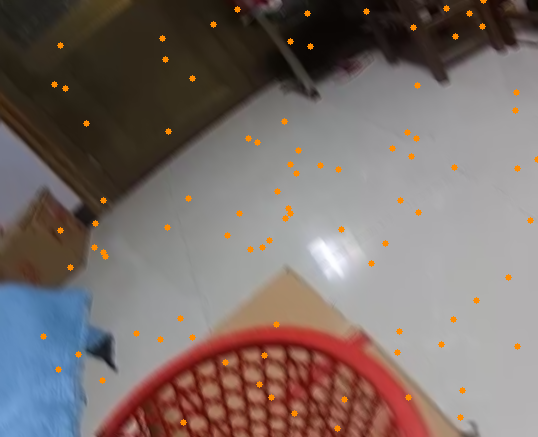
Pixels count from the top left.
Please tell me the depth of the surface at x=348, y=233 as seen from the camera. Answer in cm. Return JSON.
{"result_cm": 127}
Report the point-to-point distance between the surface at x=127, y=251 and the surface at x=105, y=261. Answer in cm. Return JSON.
{"result_cm": 16}
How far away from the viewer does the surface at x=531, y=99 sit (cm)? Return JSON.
{"result_cm": 127}
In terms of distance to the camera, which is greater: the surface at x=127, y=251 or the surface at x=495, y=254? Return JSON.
{"result": "surface at x=127, y=251"}
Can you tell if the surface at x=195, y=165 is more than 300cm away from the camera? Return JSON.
{"result": false}
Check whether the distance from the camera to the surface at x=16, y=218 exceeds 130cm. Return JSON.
{"result": true}
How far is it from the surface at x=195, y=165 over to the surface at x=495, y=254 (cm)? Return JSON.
{"result_cm": 162}
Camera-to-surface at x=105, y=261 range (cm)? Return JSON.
{"result_cm": 211}
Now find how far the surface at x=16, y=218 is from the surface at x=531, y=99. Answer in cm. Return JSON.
{"result_cm": 235}
